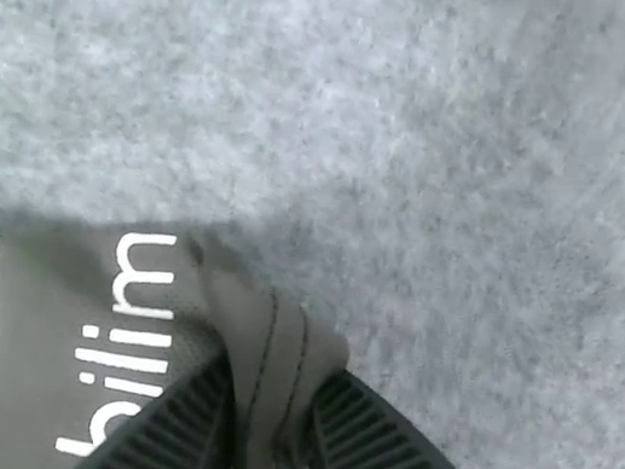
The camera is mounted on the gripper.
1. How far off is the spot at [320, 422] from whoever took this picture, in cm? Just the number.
10.1
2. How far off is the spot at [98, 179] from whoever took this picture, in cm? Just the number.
12.4
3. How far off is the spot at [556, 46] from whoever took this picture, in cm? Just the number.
14.0
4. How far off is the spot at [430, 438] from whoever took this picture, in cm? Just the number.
14.3
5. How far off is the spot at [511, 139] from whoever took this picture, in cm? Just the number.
14.0
